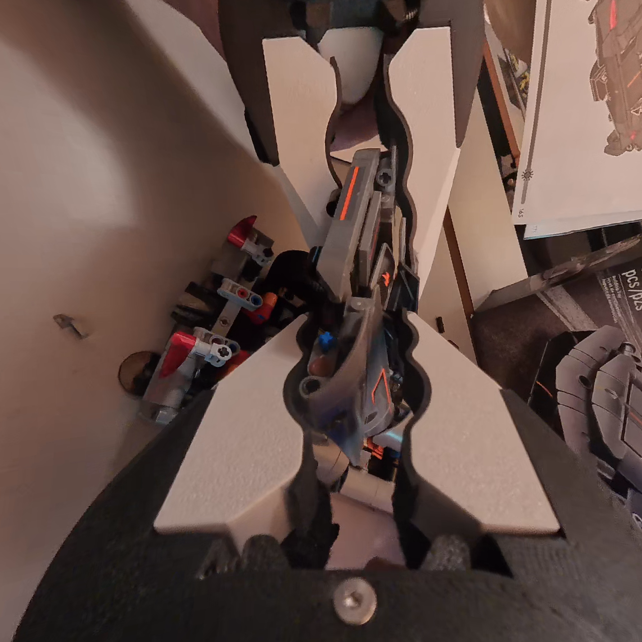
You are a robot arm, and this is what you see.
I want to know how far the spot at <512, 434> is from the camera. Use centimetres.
7.5 centimetres.
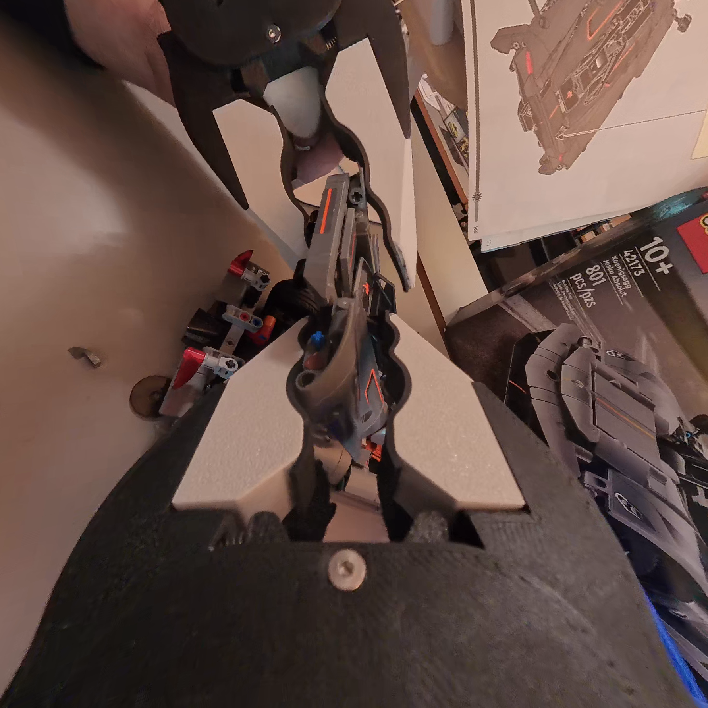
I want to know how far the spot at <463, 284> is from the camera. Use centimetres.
47.4 centimetres.
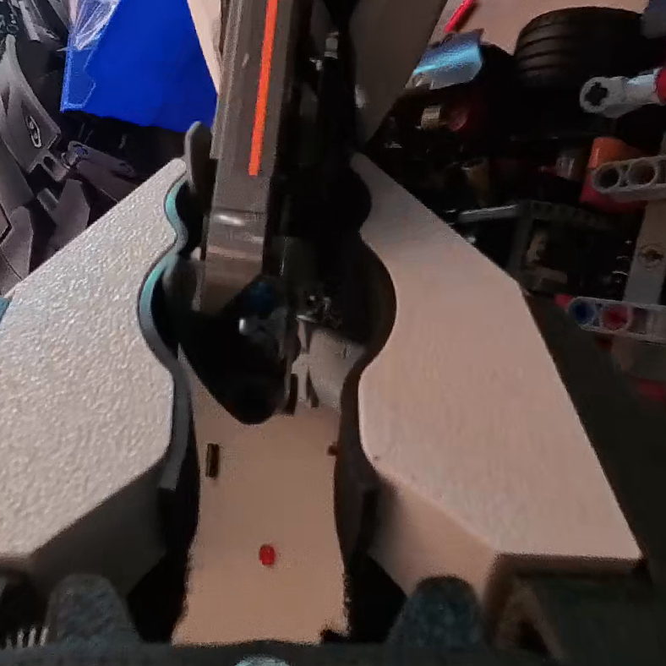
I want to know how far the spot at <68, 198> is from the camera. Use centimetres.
39.8 centimetres.
